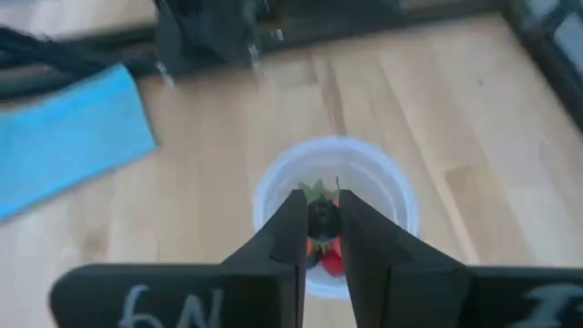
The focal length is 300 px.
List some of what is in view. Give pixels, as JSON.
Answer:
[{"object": "small round clear plastic cup", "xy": [381, 187]}]

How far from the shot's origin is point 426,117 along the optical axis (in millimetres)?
316

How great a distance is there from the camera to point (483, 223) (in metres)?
0.266

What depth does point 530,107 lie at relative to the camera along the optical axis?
31.1cm

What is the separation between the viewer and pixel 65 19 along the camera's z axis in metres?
0.427

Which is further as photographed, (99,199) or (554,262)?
(99,199)

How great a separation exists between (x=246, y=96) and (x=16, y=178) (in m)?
0.265

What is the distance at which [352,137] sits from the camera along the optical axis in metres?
0.314

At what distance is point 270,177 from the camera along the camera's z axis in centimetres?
21.5

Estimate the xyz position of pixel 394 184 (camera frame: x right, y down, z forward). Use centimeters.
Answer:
(7.2, 1.5, 20.4)

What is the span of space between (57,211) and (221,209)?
175 mm

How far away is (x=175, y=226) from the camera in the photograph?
289mm

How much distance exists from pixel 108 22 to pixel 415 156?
1.467 feet

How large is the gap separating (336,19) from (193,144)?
0.233m

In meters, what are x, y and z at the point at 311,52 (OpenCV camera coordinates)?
(0.026, -0.139, 0.371)

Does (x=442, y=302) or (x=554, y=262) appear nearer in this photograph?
(x=442, y=302)

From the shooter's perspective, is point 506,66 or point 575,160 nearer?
point 575,160

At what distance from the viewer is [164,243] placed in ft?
0.926
